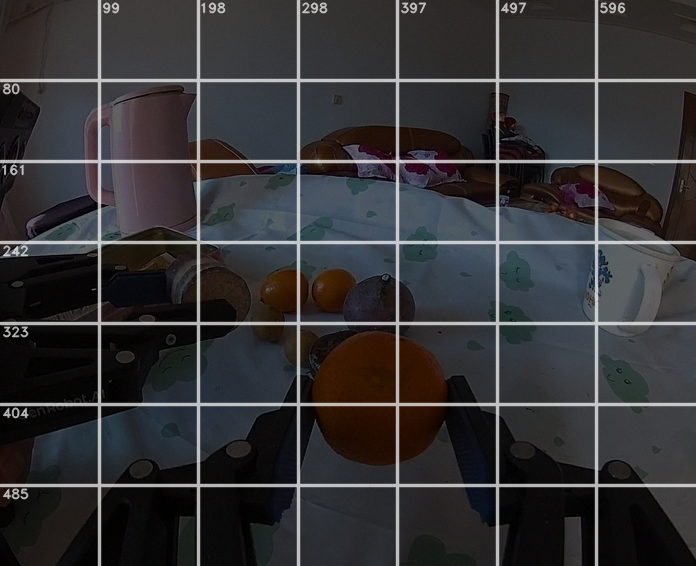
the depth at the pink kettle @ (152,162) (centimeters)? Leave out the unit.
41.7
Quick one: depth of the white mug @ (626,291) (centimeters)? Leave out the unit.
23.3
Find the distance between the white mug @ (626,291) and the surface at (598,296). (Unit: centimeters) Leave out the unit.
3.4
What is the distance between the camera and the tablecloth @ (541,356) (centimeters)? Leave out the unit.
23.0
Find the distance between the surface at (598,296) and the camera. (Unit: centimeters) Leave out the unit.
26.5
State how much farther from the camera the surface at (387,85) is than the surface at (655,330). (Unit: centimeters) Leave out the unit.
275.1
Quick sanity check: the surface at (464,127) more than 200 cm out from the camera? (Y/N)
Y
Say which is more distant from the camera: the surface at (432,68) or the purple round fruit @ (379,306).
surface at (432,68)
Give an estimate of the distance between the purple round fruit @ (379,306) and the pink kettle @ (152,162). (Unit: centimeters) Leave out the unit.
41.0
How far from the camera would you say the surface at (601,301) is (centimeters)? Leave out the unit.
26.2
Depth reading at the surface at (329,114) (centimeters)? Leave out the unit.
279.7
